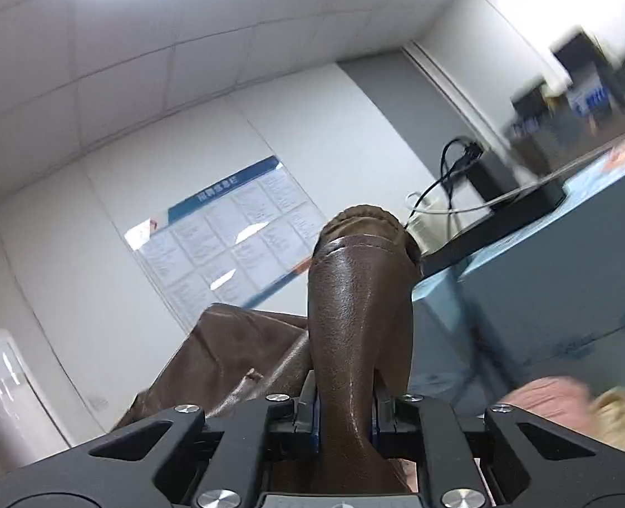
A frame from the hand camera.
what depth is the garment @ (x=360, y=300) at
Give it in m. Just the number.
Answer:
0.12
For this photo, is the pink cloth @ (x=549, y=400) or point (x=353, y=133) closer to the camera?
Answer:
pink cloth @ (x=549, y=400)
Of point (x=138, y=24) and point (x=282, y=136), which has the smaller depth?
Answer:
point (x=138, y=24)
